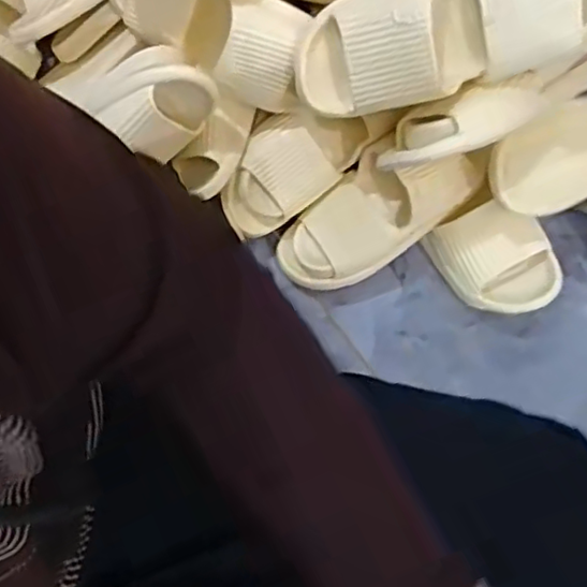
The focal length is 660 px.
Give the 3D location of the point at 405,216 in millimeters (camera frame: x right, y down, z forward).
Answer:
(115, -83, 731)

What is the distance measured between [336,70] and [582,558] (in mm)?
434

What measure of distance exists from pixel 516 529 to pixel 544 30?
0.408m

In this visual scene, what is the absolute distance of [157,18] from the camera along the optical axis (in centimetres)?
67.4

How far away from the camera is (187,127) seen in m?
0.673

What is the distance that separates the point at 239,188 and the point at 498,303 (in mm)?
317

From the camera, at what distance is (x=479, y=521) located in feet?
1.531

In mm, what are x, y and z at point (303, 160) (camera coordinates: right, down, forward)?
(8, -146, 736)

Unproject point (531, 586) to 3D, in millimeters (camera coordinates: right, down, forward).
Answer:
(141, 177, 426)

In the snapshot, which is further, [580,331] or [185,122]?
[580,331]

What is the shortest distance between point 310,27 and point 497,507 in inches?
17.17

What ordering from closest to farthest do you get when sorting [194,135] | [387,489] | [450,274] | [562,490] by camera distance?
[387,489], [562,490], [194,135], [450,274]

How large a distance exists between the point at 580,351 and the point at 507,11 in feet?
1.365

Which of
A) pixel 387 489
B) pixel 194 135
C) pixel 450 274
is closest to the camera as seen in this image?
pixel 387 489

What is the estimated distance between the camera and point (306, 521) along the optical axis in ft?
1.087

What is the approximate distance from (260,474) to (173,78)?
1.366ft

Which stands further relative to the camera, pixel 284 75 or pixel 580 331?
pixel 580 331

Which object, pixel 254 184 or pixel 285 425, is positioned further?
pixel 254 184

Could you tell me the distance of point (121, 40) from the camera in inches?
28.90

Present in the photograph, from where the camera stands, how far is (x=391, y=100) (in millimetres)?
617

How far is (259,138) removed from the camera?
0.716m

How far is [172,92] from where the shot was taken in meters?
0.635

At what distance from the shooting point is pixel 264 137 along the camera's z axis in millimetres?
715
